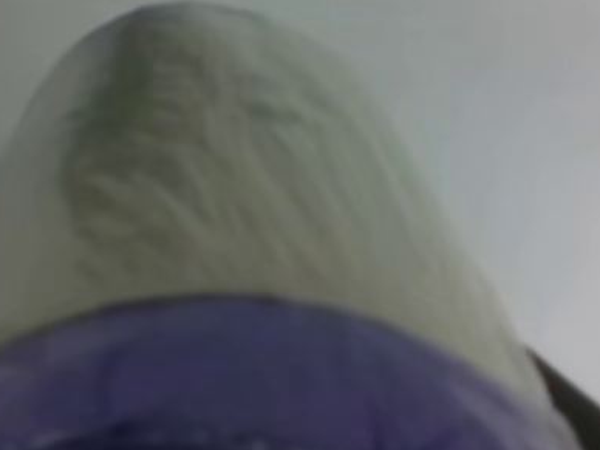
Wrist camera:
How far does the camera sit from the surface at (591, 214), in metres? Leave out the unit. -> 0.298
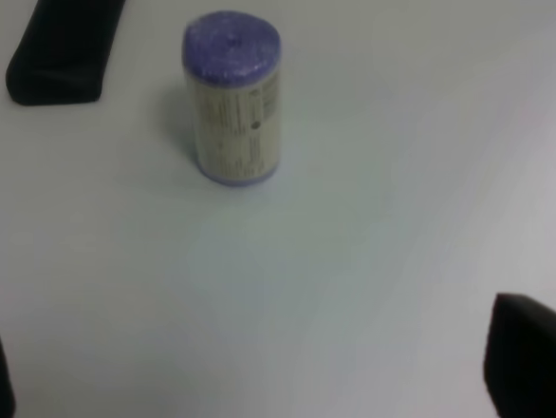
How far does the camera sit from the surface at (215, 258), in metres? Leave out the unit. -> 0.396
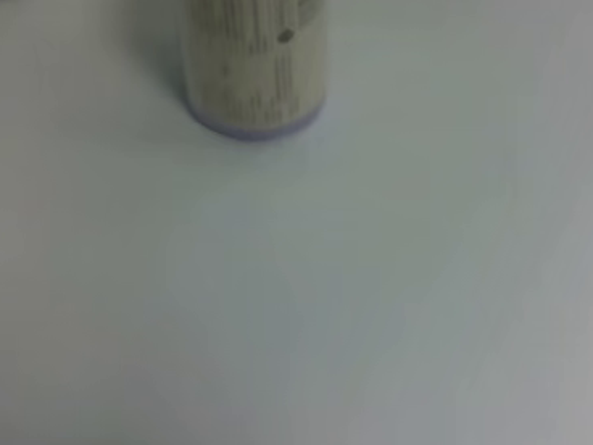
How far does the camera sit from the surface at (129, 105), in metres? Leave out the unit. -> 0.441
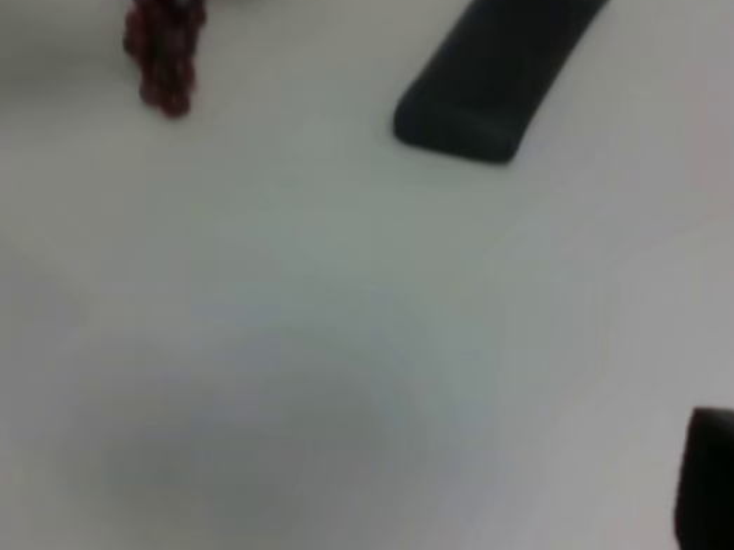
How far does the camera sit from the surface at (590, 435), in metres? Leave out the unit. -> 0.364
